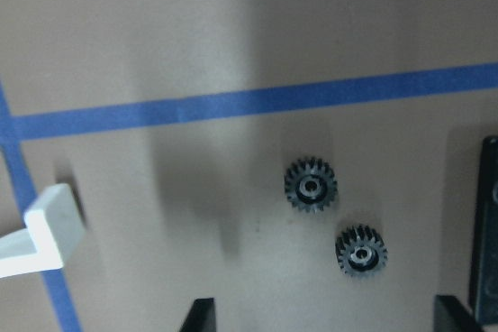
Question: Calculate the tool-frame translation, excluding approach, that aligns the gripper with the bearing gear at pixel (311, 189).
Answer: 0.4 centimetres left, 4.4 centimetres up.

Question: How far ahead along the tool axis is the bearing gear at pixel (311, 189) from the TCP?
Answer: 1.8 centimetres forward.

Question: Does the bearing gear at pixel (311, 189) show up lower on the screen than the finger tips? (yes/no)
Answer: No.

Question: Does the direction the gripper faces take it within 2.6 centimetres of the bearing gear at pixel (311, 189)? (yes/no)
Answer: no

